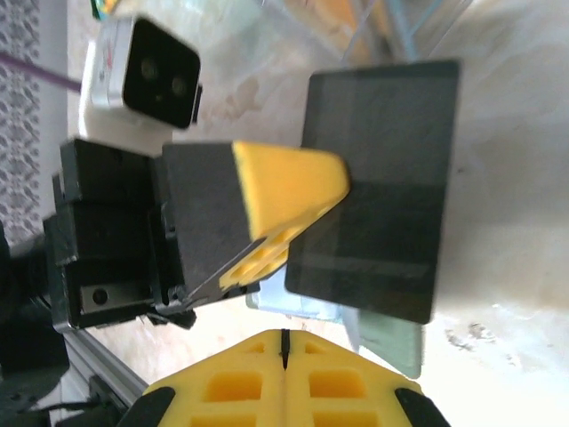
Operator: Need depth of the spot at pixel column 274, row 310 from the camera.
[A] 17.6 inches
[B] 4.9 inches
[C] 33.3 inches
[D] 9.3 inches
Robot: D
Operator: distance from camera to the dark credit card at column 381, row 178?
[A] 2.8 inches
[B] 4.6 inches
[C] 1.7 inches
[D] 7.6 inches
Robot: B
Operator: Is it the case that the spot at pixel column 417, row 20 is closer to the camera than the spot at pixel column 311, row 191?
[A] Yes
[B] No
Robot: B
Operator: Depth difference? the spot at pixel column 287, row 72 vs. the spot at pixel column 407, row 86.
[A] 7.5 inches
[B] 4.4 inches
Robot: B
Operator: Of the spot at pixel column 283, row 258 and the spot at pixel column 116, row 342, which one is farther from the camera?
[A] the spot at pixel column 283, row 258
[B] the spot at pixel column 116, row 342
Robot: B
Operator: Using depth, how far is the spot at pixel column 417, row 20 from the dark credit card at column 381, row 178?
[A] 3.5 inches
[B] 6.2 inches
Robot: A
